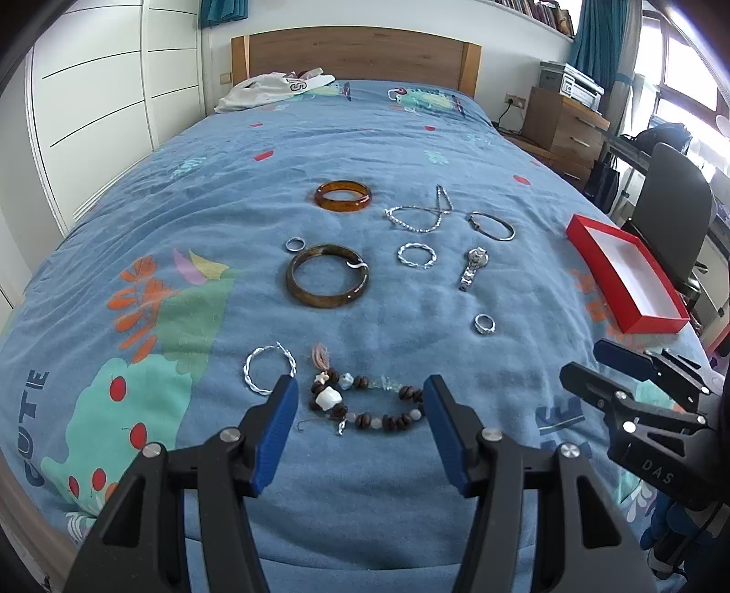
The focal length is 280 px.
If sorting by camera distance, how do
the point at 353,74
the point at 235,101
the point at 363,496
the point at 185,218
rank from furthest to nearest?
the point at 353,74
the point at 235,101
the point at 185,218
the point at 363,496

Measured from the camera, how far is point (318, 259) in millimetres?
274

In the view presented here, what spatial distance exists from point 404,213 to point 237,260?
20.6cm

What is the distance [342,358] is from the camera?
0.209 m

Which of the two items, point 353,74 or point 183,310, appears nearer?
point 183,310

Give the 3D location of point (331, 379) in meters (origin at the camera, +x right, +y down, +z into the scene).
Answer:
(-0.021, 0.053, 0.198)

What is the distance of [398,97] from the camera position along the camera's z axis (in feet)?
3.531

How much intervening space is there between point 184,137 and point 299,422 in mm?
1049

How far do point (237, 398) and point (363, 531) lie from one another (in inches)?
4.90

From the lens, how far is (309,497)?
138 mm

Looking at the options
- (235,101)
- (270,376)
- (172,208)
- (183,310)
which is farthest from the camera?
(235,101)

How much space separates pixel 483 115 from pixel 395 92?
0.489 m

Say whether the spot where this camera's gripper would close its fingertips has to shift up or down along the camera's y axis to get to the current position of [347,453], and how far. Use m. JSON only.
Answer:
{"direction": "down", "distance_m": 0.058}

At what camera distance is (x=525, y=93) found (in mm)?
1300

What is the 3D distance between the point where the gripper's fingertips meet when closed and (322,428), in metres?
0.068

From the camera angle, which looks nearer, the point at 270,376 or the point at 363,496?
the point at 363,496

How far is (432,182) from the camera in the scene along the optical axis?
0.408 metres

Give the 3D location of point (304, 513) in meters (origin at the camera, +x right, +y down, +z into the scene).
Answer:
(-0.034, 0.122, 0.130)

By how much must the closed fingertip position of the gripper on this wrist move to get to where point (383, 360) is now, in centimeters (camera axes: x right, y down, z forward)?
(1.7, 0.5, 7.9)

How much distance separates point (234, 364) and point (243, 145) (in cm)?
55.1

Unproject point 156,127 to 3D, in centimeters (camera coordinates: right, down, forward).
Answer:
(-109.0, -95.9, 95.2)

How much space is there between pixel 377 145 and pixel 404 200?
0.898 ft

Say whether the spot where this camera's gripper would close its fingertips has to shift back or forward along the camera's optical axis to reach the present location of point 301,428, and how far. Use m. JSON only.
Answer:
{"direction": "forward", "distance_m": 0.041}

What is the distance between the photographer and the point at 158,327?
0.696 feet

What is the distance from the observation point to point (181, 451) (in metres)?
0.067

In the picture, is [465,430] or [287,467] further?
[287,467]

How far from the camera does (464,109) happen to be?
1087mm
